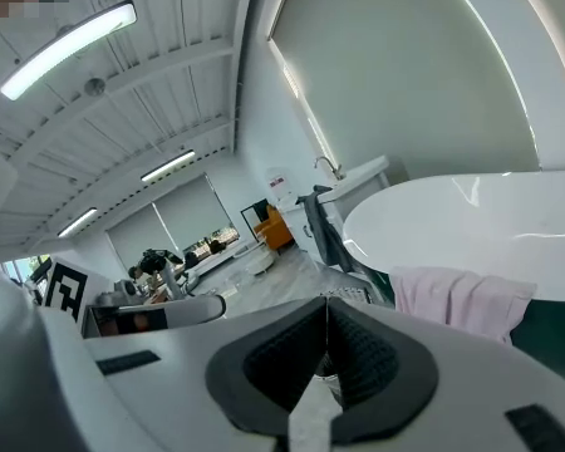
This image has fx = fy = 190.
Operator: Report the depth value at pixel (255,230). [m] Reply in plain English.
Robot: It's about 4.77m away.
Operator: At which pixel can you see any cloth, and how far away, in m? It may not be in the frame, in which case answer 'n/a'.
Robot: (461,300), 0.26m
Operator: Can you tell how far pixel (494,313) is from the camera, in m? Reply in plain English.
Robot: It's 0.20m away.
